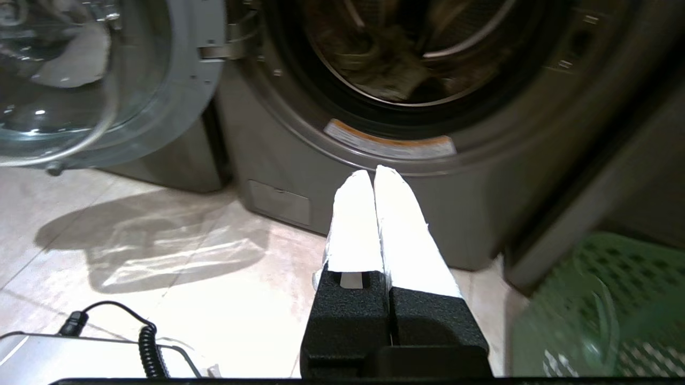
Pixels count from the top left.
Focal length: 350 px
Q: Estimate, in the real 3D scene, the distance from the point at (39, 313) to the point at (582, 337). Roughly is fine.
A: 1039 millimeters.
Q: Estimate, in the real 3D scene, the distance from the point at (50, 317) to the point at (182, 56). Roughly is fine.
A: 659 millimeters.
Q: Estimate, in the real 3D scene, the distance from the point at (234, 362) to the point at (526, 291). Roughly is fine.
A: 693 millimeters.
